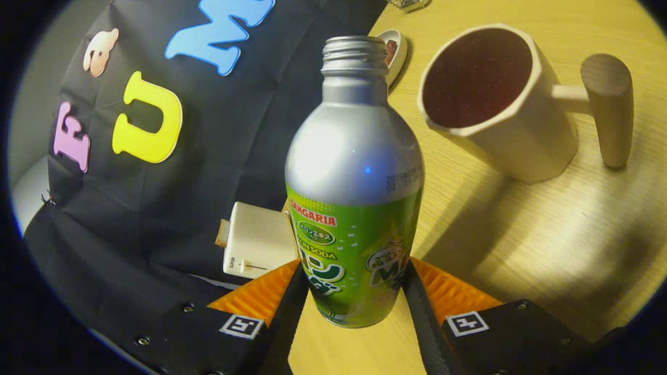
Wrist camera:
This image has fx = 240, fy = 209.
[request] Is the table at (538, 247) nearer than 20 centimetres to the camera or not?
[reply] Yes.
